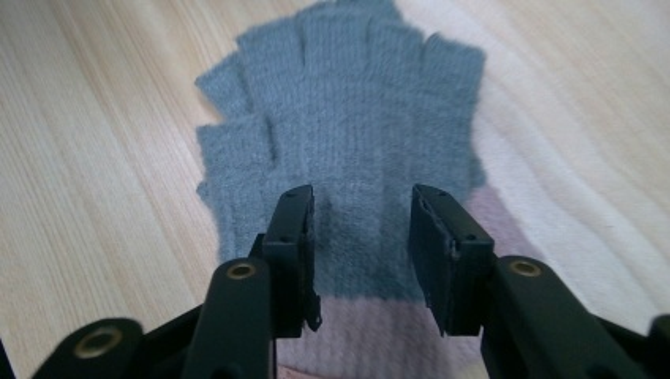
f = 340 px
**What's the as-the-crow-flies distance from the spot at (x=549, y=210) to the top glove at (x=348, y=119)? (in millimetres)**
88 millimetres.

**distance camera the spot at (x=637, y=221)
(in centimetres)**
13.2 centimetres.

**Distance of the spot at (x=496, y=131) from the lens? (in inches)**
5.6 inches.

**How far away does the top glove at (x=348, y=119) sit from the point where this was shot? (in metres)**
0.124 metres.

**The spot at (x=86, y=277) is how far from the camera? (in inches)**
5.8 inches.

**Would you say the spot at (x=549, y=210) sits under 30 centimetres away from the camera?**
Yes.

